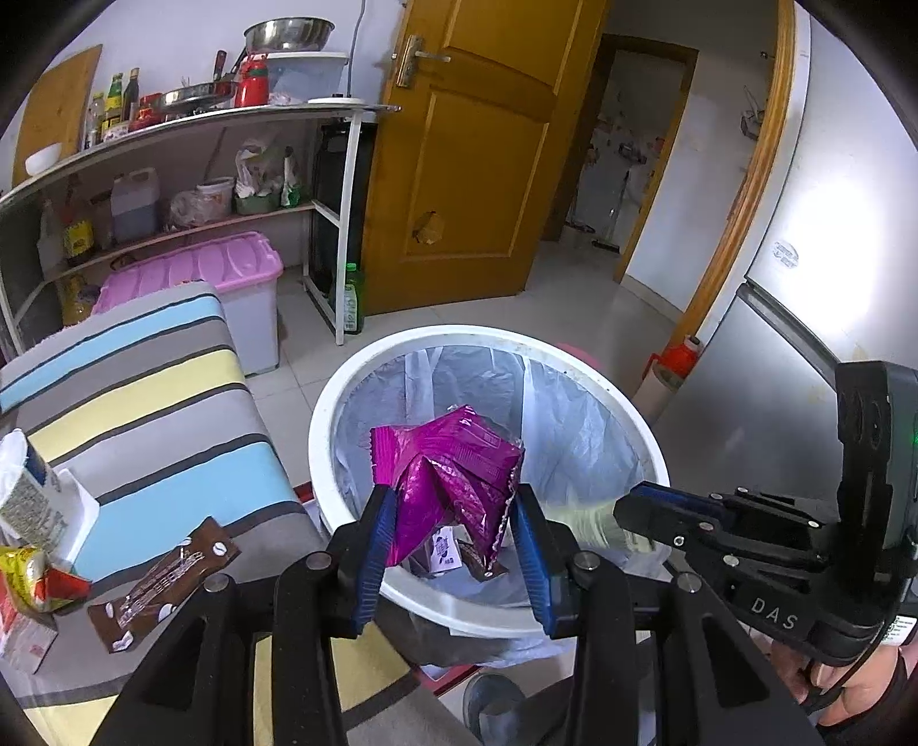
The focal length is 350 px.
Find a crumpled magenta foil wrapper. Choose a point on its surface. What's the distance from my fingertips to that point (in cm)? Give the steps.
Where the fingertips would meet: at (454, 492), depth ≈ 13.1 cm
Crumpled magenta foil wrapper: at (454, 465), depth ≈ 10.8 cm
Ahead = object depth - fingertip depth = 10.8 - 13.1 = -2.3 cm
Right of the fingertips ≈ 0.0 cm
Down from the fingertips ≈ -1.5 cm
Distance = √(ahead² + right² + down²) = √((-2.3)² + 0.0² + (-1.5)²) = 2.7 cm
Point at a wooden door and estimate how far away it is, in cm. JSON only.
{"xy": [471, 149], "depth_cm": 96.3}
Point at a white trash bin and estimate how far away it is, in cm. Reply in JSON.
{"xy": [345, 396], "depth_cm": 22.4}
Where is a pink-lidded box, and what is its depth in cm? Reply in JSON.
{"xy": [230, 269], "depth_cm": 69.4}
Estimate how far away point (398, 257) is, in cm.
112.7
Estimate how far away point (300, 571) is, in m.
0.071
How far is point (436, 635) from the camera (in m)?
0.147
